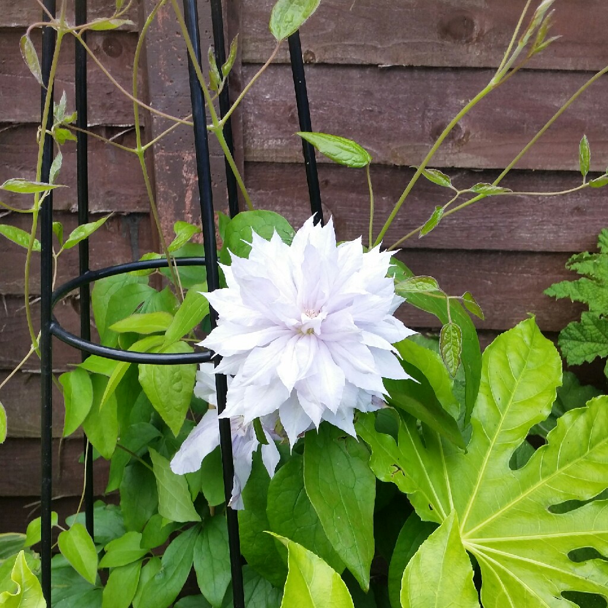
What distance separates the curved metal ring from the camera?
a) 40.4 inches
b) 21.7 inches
b) 21.7 inches
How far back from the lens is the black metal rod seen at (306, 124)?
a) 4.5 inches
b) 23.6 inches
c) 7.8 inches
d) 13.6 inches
b) 23.6 inches
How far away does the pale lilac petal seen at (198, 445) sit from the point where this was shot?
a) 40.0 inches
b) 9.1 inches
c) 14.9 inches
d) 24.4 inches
d) 24.4 inches
